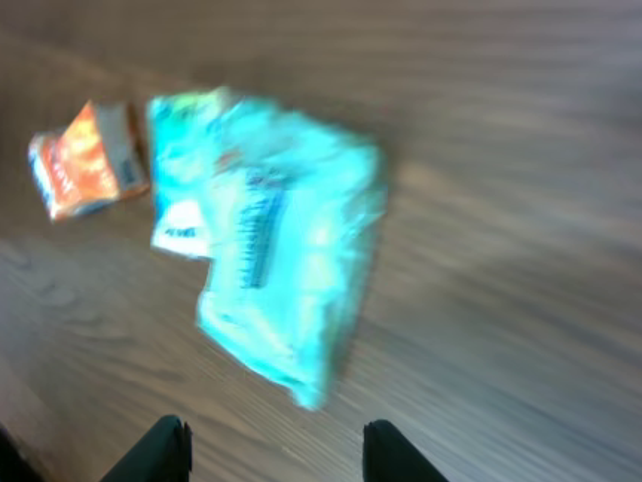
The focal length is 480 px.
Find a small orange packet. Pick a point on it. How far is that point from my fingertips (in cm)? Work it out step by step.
Where the fingertips would meet: at (287, 443), depth ≈ 9.5 cm
Small orange packet: at (86, 158), depth ≈ 26.0 cm
Forward = object depth - fingertip depth = 26.0 - 9.5 = 16.5 cm
Right of the fingertips ≈ -10.9 cm
Down from the fingertips ≈ -9.3 cm
Distance = sqrt(forward^2 + right^2 + down^2) = sqrt(16.5^2 + (-10.9)^2 + (-9.3)^2) = 21.9 cm
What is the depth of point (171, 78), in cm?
25.5
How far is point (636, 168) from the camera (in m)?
0.146
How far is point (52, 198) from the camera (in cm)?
28.7
